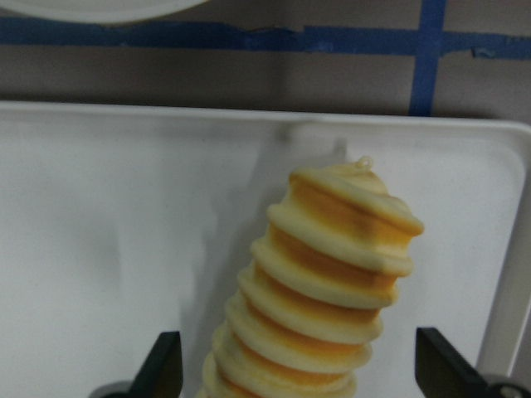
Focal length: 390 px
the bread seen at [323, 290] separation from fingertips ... 3 cm.
